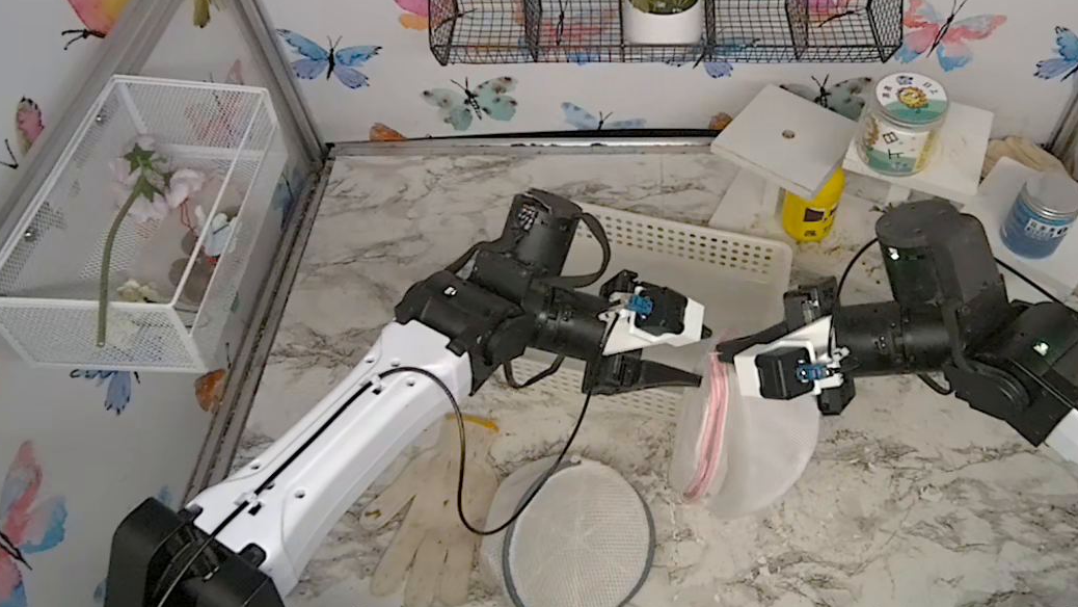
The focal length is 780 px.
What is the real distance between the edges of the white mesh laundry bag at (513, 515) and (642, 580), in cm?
15.6
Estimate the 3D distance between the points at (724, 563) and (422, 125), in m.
0.798
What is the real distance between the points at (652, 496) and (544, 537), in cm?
15.2
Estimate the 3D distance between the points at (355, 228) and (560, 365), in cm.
57.9
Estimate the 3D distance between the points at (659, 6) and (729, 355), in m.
0.473
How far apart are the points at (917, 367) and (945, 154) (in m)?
0.411
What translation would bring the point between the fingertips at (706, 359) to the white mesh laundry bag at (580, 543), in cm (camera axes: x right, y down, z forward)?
-12.3, 20.8, 10.4
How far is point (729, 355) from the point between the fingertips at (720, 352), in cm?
1.7
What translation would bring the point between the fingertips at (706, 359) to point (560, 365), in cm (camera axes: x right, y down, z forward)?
-13.2, 0.5, -0.1
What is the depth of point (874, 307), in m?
0.598
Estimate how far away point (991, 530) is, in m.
0.868
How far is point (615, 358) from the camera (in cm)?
64.0
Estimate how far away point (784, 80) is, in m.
1.212
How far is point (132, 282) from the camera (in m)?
0.679
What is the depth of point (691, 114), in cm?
125.1
